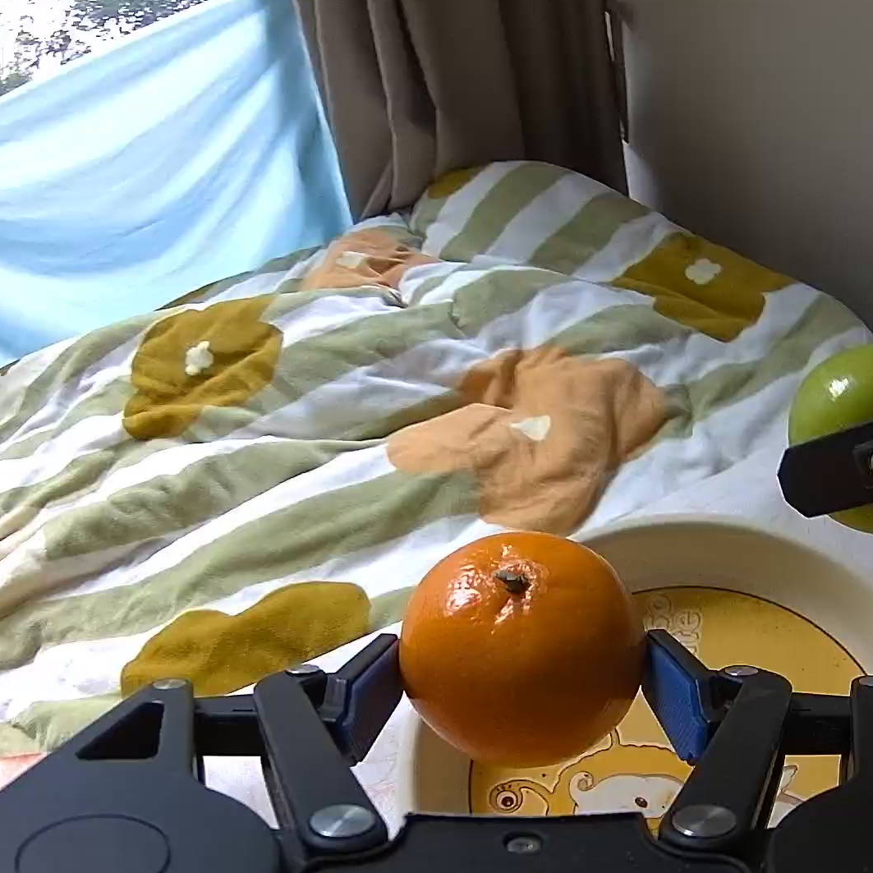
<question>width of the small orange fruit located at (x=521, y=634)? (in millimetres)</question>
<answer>Close to 53 millimetres.</answer>
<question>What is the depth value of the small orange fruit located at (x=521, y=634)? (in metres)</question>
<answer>Maybe 0.121 metres.</answer>
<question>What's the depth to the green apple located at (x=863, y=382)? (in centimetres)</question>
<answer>Looks like 13.5 centimetres.</answer>
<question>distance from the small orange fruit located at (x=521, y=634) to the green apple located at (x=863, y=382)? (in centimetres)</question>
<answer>Somewhere around 10.4 centimetres.</answer>
